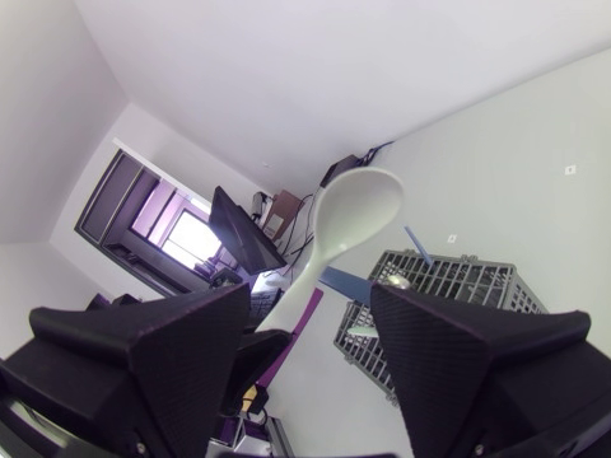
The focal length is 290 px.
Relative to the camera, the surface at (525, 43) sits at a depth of 0.3m.
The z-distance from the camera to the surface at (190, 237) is 3.4m.
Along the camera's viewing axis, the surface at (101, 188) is 2.5m out.
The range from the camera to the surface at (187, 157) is 2.5m.
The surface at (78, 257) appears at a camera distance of 2.3m.
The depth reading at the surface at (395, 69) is 0.6m.
